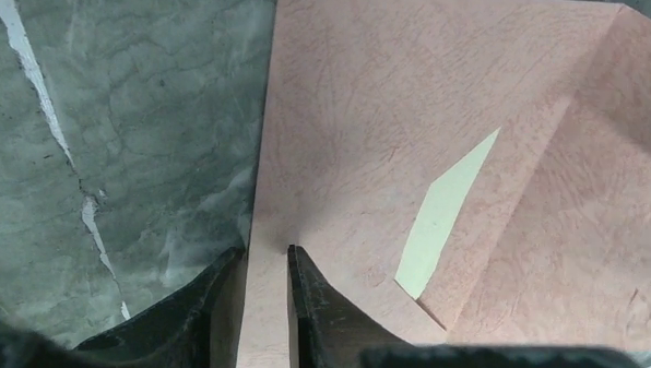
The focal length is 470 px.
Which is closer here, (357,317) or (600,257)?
(357,317)

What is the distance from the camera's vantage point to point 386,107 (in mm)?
139

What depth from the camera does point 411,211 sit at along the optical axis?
0.17 meters

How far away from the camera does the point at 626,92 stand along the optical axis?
6.31 inches

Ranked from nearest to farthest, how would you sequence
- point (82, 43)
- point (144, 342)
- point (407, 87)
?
point (144, 342) → point (82, 43) → point (407, 87)

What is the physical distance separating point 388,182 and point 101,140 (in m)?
0.09

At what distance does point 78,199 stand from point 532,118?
14.5 centimetres

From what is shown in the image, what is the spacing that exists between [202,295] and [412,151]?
8.4cm

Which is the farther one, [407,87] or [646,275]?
[646,275]

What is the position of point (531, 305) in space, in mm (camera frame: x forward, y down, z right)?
(200, 50, 84)

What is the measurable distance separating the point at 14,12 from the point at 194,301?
2.63 inches

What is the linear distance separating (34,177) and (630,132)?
177 millimetres

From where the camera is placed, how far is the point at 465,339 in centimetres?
22.9

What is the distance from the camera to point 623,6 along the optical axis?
15.8cm

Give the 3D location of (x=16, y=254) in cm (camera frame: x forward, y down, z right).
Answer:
(11.5, 1.9, -8.1)

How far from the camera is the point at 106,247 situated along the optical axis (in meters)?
0.13

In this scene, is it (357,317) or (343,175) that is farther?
(343,175)

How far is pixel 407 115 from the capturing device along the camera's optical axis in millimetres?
144

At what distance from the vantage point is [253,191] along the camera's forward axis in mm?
137

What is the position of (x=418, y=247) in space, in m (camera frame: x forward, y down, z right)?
(0.182, 0.024, 0.035)

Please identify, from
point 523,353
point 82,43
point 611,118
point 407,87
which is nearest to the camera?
point 523,353

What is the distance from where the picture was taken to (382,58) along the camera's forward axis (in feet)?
0.42

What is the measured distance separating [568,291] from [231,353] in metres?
0.13
